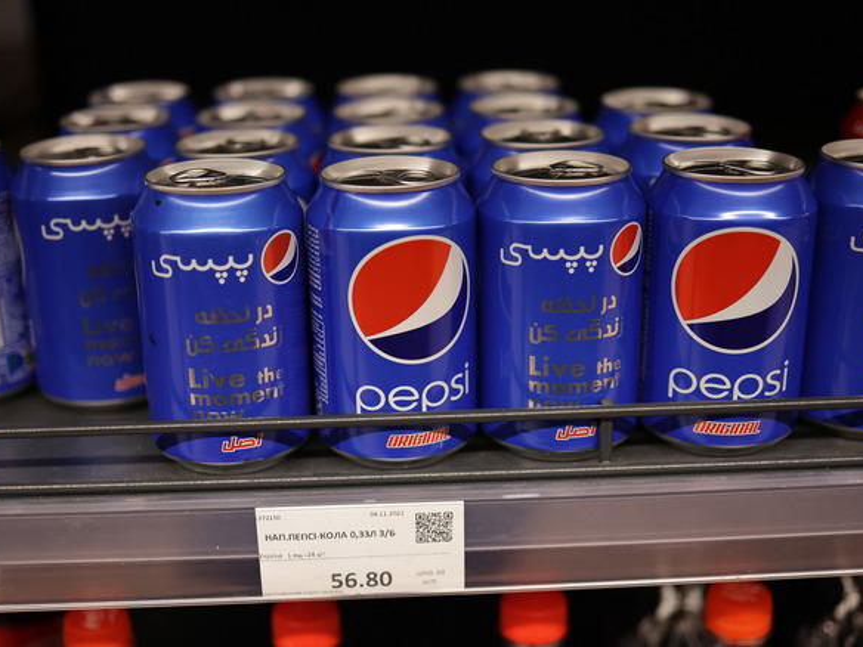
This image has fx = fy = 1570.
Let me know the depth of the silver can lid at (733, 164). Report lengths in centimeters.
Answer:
61.9 centimeters.
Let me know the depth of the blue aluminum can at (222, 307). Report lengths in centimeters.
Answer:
57.6 centimeters.
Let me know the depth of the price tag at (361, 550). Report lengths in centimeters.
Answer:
59.1 centimeters.
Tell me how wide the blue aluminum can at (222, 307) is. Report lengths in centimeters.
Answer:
6.1 centimeters.
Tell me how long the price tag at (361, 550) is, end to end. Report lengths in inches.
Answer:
3.0 inches.
